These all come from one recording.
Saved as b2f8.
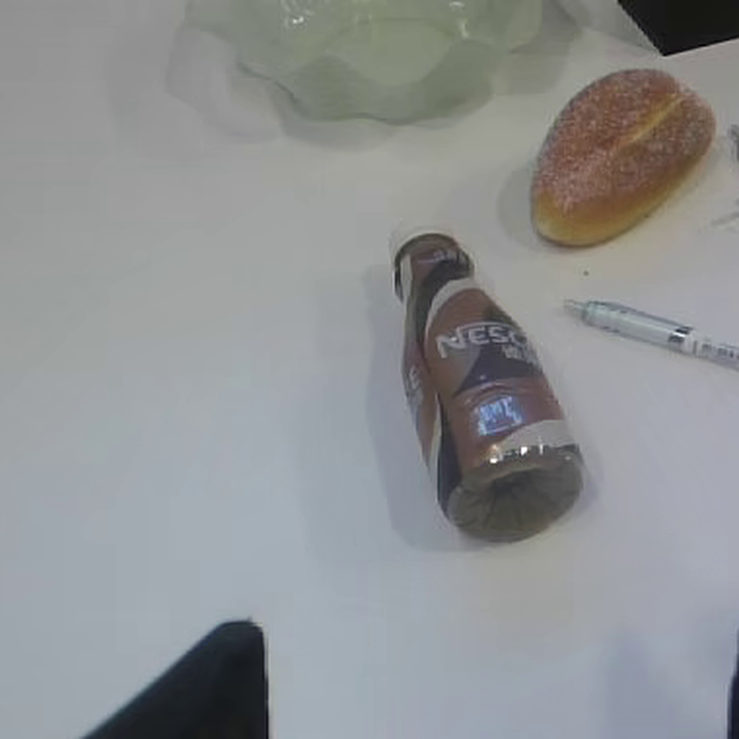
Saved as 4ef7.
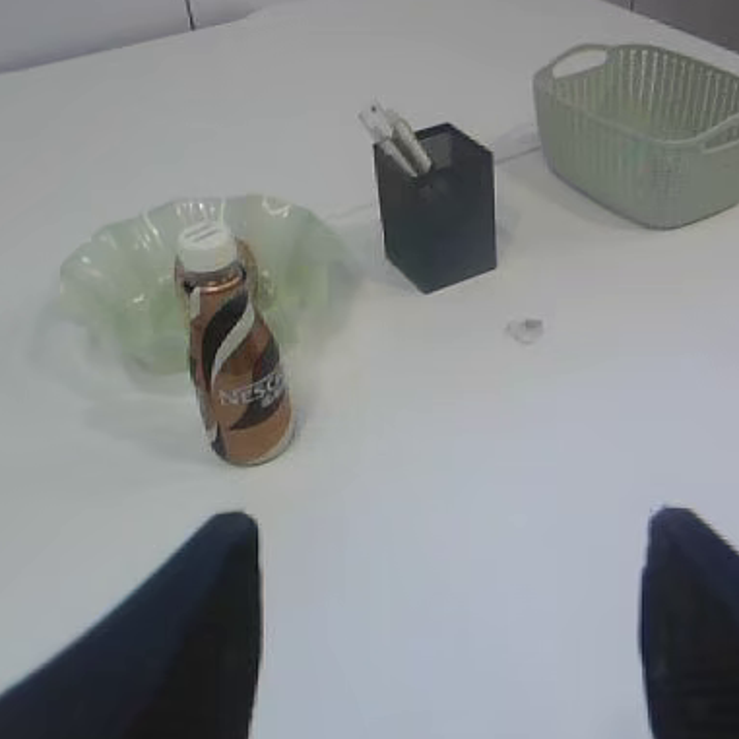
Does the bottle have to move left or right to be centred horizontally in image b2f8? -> left
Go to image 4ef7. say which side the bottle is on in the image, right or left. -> left
